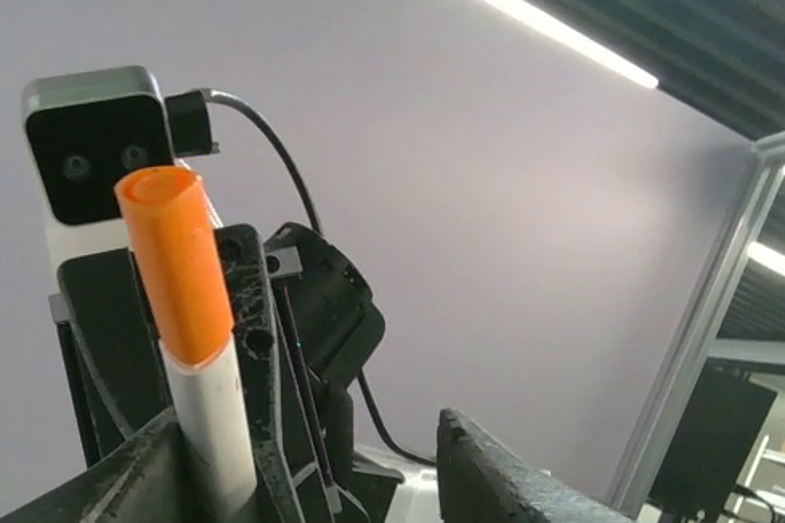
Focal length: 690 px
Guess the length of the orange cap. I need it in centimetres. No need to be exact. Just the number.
3
